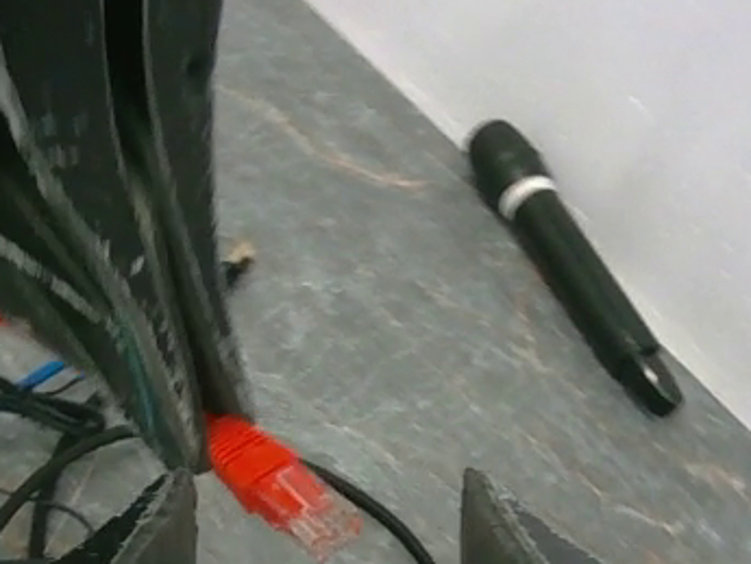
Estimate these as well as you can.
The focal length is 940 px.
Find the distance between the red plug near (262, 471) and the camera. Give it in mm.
Around 188 mm.
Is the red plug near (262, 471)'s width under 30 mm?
Yes.
